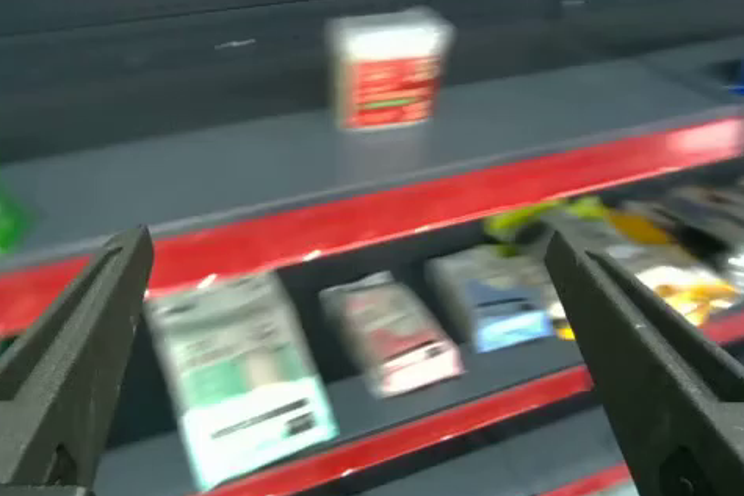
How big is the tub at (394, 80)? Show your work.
True size ≈ 9.5 cm
Opposite edges: (388, 14), (399, 126)
Size in the image = √((399 − 388)² + (126 − 14)²) = 113 px
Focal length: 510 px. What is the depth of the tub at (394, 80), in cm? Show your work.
Distance = focal length × true size / size in the image = 510 × 9.5 / 113 = 42.9 cm
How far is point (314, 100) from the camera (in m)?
0.52
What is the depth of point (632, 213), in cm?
95.4
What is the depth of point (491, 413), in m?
0.74
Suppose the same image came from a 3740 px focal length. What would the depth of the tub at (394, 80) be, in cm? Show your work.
Distance = focal length × true size / size in the image = 3740 × 9.5 / 113 = 314.4 cm
